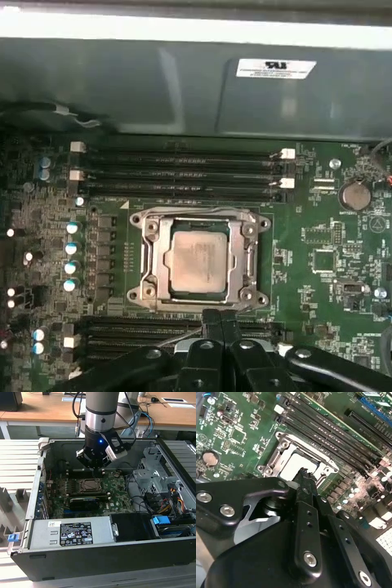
I want to know how far the cpu cover located at 243,260 is from the camera. In centimetres, please.
23.0
Straight-line distance, the cpu cover located at 243,260 to the coin battery located at 357,194 (centimetres)?
9.6
Where along the depth axis is the coin battery located at 357,194, counting from the camera (centimetres)?
23.3
Give the depth of the spot at 137,89 relative to the camera. In centimetres, please.
16.4
Which one is deeper in the image, the spot at 73,54 or the spot at 269,202?
spot at 269,202
Where along the depth axis is the spot at 67,130, counting from the camera (centimetres)?
23.9
